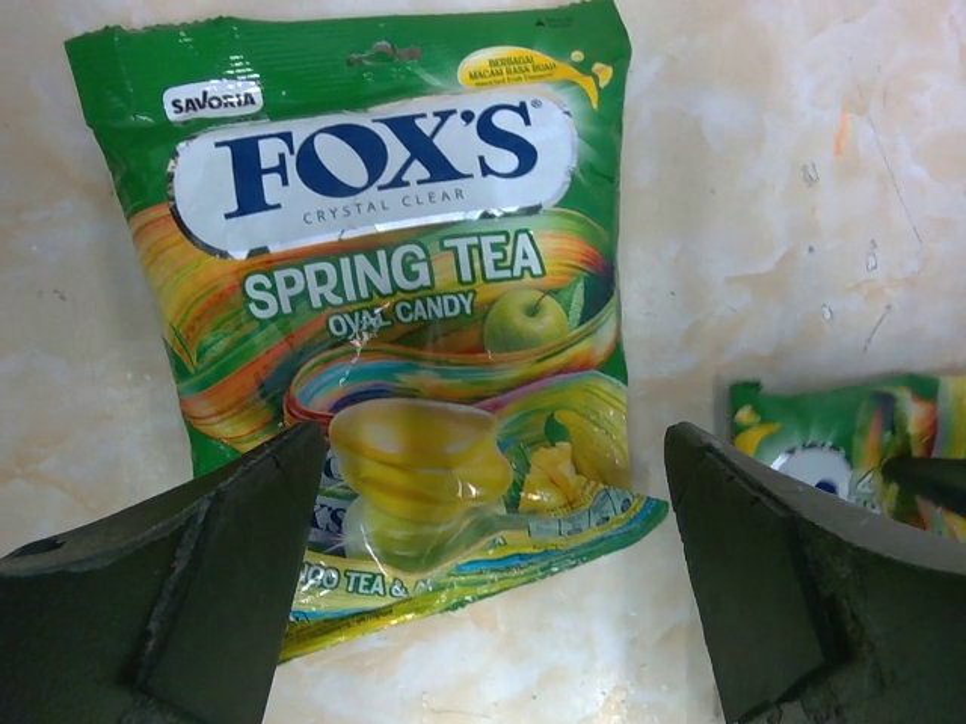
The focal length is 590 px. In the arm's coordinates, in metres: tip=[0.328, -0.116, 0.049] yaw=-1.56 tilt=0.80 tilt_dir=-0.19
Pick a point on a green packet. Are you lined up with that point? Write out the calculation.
Green packet: pixel (370, 202)
Going straight down, the gripper lands at: (494, 438)
Gap right in the picture ≈ -0.029 m
Gap up in the picture ≈ 0.058 m
Picture right, in the arm's axes = (cos(yaw), sin(yaw)) = (cos(-1.56), sin(-1.56)) = (0.011, -1.000)
Picture up, in the arm's axes = (-sin(yaw), cos(yaw)) = (1.000, 0.011)
Move = gap right × picture right + gap up × picture up = -0.029 × (0.011, -1.000) + 0.058 × (1.000, 0.011) = (0.058, 0.030) m
New position = tip + move = (0.328, -0.116) + (0.058, 0.030) = (0.386, -0.086) m
Distance to move = √(0.058² + 0.030²) = 0.065 m
Lined up (within 0.02 m)? 0.065 ≥ 0.02, so no
